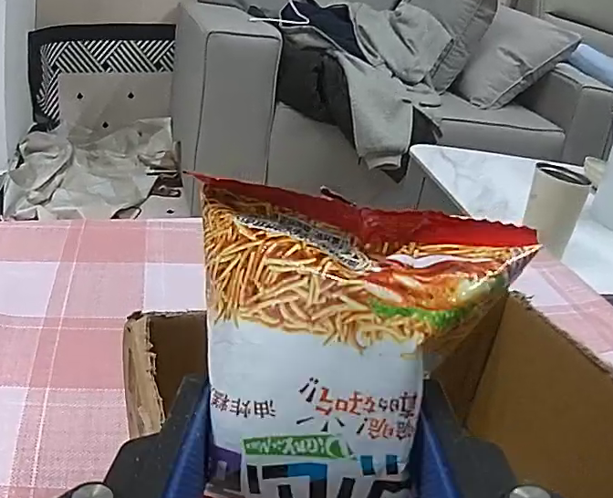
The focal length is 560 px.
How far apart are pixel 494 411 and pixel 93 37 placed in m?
2.762

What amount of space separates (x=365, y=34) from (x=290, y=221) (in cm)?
228.6

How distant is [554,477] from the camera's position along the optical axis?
0.309 metres

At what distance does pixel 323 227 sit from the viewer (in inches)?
5.08

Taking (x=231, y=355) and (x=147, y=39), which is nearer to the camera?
(x=231, y=355)

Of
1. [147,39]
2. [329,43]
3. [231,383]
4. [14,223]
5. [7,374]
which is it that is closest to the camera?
[231,383]

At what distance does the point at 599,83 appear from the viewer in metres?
2.258

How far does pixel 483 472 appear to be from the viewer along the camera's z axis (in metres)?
0.089

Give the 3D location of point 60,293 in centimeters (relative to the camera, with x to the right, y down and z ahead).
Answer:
(-24.3, 4.4, 51.9)

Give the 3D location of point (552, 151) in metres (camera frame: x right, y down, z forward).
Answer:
(1.041, -0.412, 2.205)

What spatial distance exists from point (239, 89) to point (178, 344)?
5.527 ft

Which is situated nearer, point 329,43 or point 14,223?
point 14,223

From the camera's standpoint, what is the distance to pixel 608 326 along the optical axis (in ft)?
2.067

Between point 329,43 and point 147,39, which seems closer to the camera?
point 329,43

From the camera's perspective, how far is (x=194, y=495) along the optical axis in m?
0.095

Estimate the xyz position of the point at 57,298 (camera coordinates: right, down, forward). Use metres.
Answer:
(-0.244, 0.048, 0.512)

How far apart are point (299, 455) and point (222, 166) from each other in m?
1.953

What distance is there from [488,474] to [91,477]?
1.079 feet

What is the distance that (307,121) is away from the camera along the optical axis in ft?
6.515

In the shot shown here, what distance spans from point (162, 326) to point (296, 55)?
1.785m

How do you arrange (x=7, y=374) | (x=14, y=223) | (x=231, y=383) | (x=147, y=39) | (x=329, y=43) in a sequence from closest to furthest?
(x=231, y=383)
(x=7, y=374)
(x=14, y=223)
(x=329, y=43)
(x=147, y=39)

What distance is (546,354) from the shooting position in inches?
12.98

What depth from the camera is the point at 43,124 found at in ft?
8.847
